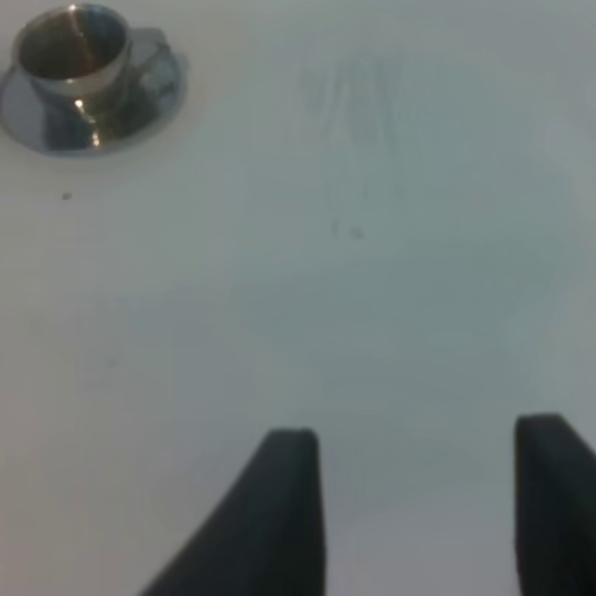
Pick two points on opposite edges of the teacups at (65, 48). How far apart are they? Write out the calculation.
True size ≈ 6.1 cm
Edges: (24, 29), (129, 79)
Size in pixels = √((129 − 24)² + (79 − 29)²) = 116 px
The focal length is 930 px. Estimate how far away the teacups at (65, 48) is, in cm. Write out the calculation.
Distance = focal length × true size ÷ size in pixels = 930 × 6.1 ÷ 116 = 48.9 cm
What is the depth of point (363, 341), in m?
0.396
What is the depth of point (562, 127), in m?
0.468
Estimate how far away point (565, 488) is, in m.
0.095
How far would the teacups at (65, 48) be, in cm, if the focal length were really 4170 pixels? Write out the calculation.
Distance = focal length × true size ÷ size in pixels = 4170 × 6.1 ÷ 116 = 219.3 cm
